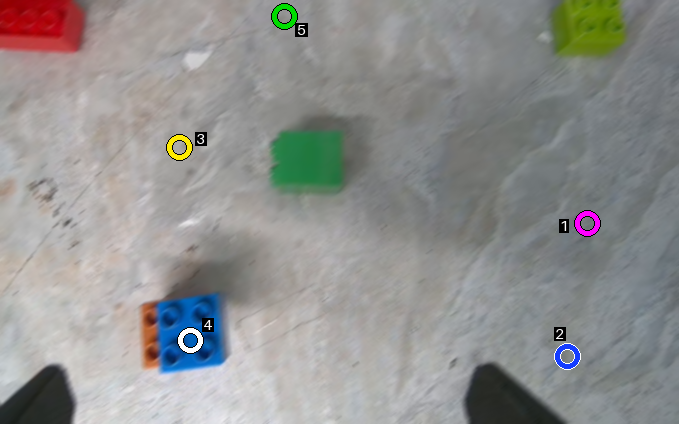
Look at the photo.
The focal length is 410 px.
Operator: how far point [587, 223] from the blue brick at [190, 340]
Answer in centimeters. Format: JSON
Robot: {"result_cm": 25.0}
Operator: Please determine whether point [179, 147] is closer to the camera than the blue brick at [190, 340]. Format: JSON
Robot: {"result": false}
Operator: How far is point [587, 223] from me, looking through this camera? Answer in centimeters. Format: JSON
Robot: {"result_cm": 29.5}
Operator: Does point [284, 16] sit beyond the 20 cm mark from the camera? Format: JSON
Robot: {"result": true}
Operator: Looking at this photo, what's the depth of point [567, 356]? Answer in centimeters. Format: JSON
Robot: {"result_cm": 28.3}
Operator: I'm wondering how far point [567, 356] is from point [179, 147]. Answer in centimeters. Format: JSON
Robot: {"result_cm": 27.0}
